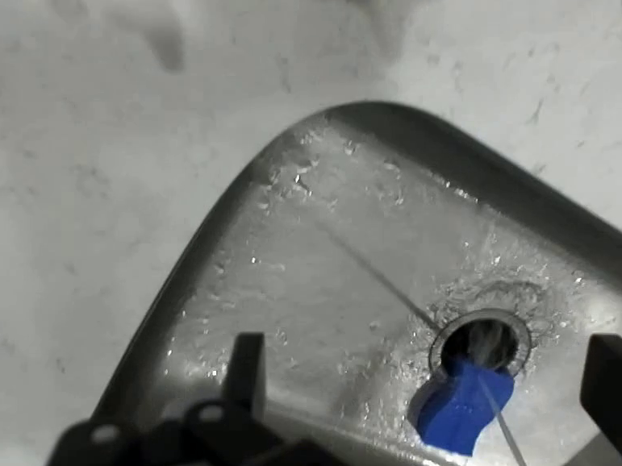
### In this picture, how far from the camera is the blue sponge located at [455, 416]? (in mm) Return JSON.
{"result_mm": 683}

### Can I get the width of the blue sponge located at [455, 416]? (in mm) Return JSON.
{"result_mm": 69}

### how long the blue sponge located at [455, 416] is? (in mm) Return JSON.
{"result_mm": 111}

